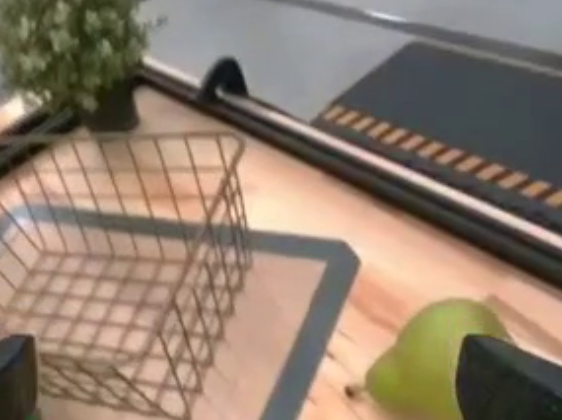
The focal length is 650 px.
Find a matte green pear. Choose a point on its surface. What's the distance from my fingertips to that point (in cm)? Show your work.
Where the fingertips would meet: pixel (252, 364), depth ≈ 10.9 cm
Matte green pear: pixel (409, 381), depth ≈ 39.2 cm
Ahead = object depth - fingertip depth = 39.2 - 10.9 = 28.3 cm
Right of the fingertips ≈ 12.3 cm
Down from the fingertips ≈ 5.9 cm
Total distance = √(ahead² + right² + down²) = √(28.3² + 12.3² + 5.9²) = 31.4 cm
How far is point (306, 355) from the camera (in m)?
0.48
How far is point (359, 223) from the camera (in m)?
0.56
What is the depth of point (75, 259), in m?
0.65
